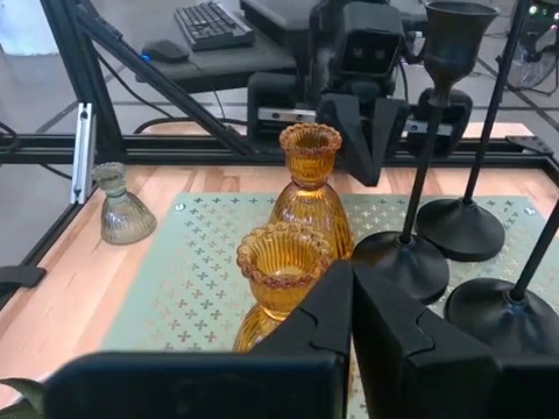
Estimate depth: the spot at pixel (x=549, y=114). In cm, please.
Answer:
283.8 cm
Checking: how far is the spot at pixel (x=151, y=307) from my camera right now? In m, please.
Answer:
0.246 m
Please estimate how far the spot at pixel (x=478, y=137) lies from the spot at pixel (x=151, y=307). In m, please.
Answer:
0.630 m
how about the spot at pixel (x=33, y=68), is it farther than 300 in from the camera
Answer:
no
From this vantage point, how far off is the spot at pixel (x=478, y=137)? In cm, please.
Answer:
65.4 cm
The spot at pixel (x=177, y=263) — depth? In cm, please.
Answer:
27.6 cm
